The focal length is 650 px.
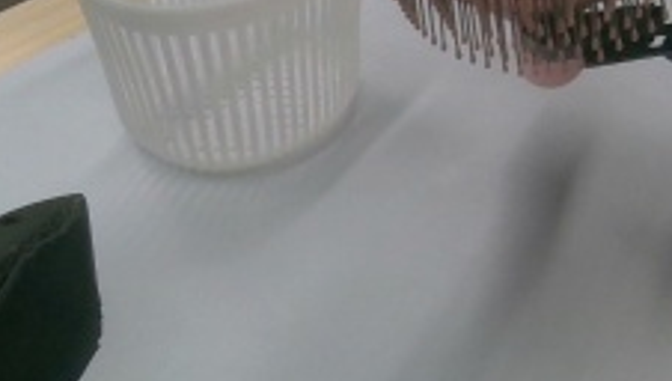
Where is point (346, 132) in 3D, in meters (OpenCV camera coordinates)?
(0.005, -0.029, 0.325)

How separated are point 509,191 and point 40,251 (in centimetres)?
25.0

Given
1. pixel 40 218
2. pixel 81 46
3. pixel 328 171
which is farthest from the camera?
pixel 81 46

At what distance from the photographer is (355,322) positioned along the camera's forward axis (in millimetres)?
246

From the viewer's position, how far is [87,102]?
1.116 ft

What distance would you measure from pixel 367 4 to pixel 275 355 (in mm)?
260

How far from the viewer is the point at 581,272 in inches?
10.43

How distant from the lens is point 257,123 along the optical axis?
280mm

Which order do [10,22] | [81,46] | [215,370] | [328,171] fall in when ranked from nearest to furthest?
[215,370] < [328,171] < [81,46] < [10,22]

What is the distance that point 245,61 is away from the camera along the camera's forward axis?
25.3 cm

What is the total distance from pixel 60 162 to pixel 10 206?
1.29 inches

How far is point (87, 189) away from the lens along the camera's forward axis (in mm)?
295

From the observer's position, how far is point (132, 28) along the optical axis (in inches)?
9.50

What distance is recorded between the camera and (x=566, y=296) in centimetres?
25.6

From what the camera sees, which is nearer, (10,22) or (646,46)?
(646,46)

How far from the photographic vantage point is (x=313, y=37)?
10.67 inches

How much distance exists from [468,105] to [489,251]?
100mm

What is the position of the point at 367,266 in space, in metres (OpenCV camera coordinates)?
(0.013, 0.031, 0.265)

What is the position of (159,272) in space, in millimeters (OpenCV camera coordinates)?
(-72, 33, 262)

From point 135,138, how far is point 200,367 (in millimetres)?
122

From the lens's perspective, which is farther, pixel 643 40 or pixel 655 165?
pixel 655 165

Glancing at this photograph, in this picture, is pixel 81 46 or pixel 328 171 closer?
pixel 328 171

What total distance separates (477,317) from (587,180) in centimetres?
9.9
